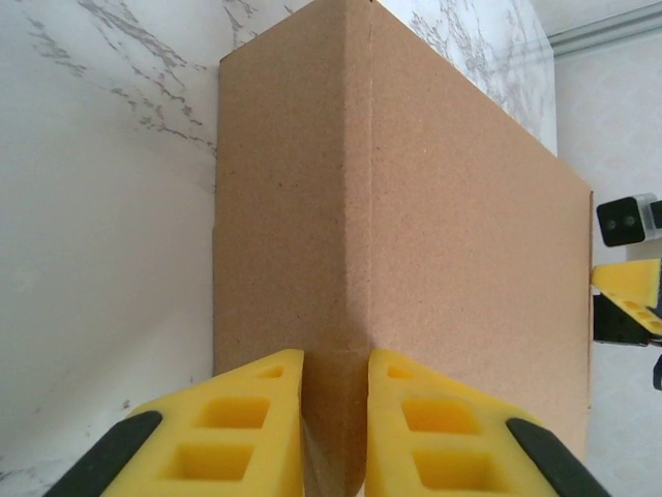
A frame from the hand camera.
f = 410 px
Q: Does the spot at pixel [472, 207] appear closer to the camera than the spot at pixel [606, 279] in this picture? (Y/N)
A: Y
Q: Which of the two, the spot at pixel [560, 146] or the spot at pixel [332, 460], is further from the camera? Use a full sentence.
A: Between the spot at pixel [332, 460] and the spot at pixel [560, 146], the one that lies farther from the camera is the spot at pixel [560, 146].
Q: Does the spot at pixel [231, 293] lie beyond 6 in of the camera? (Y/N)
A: N
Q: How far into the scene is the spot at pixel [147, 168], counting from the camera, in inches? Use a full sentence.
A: In camera coordinates, the spot at pixel [147, 168] has a depth of 4.0 in.
